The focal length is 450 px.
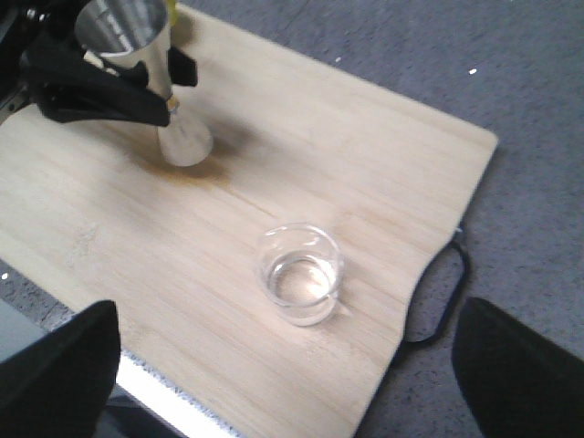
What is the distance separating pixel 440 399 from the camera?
0.28 metres

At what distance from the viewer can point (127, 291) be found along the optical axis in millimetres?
301

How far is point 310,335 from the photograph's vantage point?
28.3 centimetres

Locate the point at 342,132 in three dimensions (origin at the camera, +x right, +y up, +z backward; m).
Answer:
(0.037, 0.060, -0.351)

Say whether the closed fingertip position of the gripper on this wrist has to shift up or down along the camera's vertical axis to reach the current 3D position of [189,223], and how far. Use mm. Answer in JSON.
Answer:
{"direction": "up", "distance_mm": 22}

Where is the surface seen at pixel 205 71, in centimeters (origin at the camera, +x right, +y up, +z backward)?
(-7.7, 11.8, -38.5)

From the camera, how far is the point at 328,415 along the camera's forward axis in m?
0.26

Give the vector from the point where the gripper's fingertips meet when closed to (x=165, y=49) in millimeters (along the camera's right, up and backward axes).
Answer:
(-67, 114, -113)

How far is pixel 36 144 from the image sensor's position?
357mm

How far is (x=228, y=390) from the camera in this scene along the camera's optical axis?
27.1cm

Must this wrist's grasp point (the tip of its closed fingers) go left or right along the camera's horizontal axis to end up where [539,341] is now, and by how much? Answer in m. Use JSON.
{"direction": "right", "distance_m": 0.049}

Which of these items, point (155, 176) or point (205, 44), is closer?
point (155, 176)

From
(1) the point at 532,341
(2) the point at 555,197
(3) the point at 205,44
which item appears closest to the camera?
(1) the point at 532,341

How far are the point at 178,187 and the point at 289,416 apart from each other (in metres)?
0.18

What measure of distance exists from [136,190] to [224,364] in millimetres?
146

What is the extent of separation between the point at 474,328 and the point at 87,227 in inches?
11.37

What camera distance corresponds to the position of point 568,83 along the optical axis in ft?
1.26

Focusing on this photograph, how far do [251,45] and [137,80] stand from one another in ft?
0.60

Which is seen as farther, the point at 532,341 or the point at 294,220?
the point at 294,220

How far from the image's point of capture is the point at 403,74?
1.297 ft

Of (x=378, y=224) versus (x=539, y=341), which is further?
(x=378, y=224)

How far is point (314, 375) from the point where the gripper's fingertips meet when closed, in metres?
0.17

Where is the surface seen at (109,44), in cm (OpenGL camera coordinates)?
(-9.7, 8.6, -23.6)

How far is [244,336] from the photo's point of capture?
0.28 meters

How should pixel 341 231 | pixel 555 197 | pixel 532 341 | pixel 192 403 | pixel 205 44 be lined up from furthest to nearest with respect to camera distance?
1. pixel 205 44
2. pixel 555 197
3. pixel 341 231
4. pixel 192 403
5. pixel 532 341

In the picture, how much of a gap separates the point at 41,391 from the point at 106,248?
9.86 inches

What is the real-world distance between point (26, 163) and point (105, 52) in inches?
6.63
